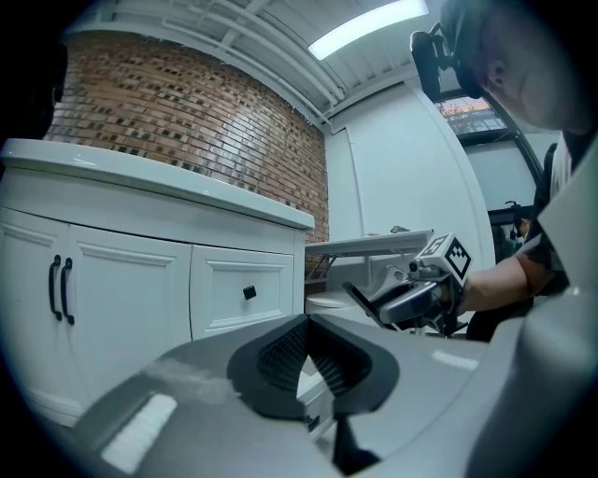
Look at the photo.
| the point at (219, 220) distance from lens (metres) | 0.31 |
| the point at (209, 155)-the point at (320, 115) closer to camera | point at (209, 155) |
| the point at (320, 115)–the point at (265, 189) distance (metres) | 1.43 |
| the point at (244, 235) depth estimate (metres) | 0.35 |
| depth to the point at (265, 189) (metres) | 0.95 |
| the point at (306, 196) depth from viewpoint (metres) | 1.25 |
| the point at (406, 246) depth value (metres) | 0.56 |
